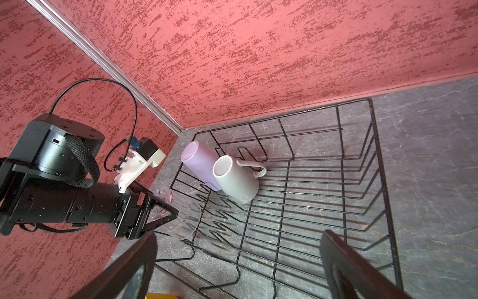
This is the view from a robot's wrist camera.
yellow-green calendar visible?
No
